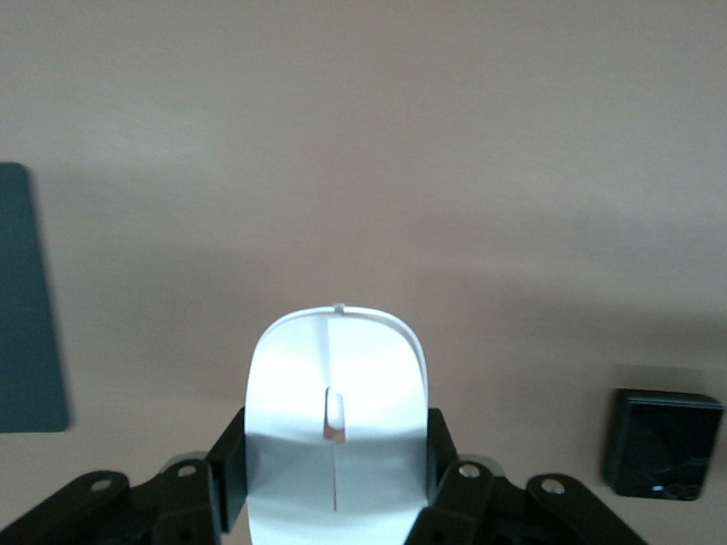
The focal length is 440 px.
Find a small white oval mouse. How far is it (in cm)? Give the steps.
Pixel: (336, 403)
Endpoints: (245, 425), (426, 425)
Apparent span = 426 - 245 = 181 px
True span ≈ 5.3 cm
Depth = focal length * true span / apparent span = 440 * 5.3 / 181 = 12.9 cm
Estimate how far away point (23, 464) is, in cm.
35.4
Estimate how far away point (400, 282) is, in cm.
32.2
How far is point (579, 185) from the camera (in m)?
0.308
